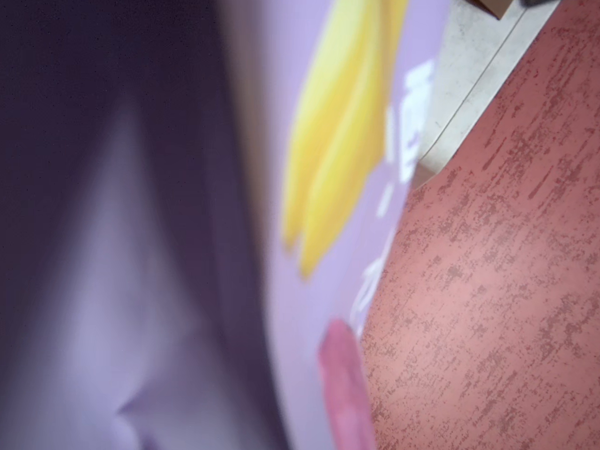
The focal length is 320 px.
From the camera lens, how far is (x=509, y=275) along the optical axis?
2.039 ft

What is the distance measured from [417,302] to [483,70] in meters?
0.405

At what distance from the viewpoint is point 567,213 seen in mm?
619

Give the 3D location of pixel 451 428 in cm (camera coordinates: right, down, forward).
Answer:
(27.7, 35.8, 63.0)

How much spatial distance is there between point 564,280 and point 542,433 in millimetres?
261

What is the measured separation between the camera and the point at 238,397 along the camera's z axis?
7.7cm

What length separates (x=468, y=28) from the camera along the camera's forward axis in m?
0.321

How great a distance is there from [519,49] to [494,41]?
0.021 meters

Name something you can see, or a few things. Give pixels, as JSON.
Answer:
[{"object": "blurred pouch", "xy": [151, 252]}]

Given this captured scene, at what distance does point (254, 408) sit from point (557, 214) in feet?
2.314

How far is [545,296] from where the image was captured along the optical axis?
62.2 centimetres

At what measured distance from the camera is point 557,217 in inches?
24.36

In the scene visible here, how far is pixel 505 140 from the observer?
616 millimetres

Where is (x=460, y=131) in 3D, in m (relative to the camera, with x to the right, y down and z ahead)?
(0.148, -0.082, 0.328)

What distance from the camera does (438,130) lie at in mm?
330
